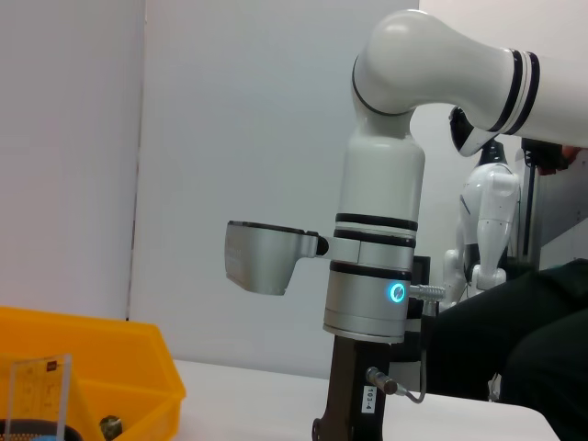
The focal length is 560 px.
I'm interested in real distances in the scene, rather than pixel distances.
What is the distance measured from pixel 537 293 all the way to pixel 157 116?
851 mm

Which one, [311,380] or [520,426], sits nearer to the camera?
[520,426]

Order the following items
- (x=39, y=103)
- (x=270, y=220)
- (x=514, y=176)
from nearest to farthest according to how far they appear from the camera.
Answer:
(x=39, y=103)
(x=270, y=220)
(x=514, y=176)

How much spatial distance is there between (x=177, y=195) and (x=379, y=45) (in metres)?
0.505

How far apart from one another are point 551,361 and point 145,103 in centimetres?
77.7

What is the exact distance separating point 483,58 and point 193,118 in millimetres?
521

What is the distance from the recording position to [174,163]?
852 mm

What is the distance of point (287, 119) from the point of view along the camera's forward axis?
81.7 cm

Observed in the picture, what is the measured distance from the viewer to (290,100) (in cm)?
81.6

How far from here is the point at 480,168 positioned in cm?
201.4

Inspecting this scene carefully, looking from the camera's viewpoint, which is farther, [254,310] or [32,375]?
[254,310]

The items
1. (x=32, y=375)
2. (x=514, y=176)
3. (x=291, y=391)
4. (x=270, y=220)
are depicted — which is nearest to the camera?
(x=32, y=375)

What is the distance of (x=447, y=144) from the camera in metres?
2.726

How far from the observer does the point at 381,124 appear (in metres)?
0.450

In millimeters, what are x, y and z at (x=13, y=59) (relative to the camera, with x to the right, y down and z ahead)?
(-283, -170, 583)

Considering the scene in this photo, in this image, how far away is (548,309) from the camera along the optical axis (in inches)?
45.82

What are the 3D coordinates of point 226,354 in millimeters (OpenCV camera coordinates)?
(-92, 196, 836)

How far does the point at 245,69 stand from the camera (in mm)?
828

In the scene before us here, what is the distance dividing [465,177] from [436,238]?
32.2cm

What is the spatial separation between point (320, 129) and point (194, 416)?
42.3 centimetres

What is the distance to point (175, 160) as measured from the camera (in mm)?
852

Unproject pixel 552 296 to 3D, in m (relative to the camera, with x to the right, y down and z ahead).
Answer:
(0.548, 0.152, 1.172)

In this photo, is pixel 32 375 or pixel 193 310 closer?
pixel 32 375
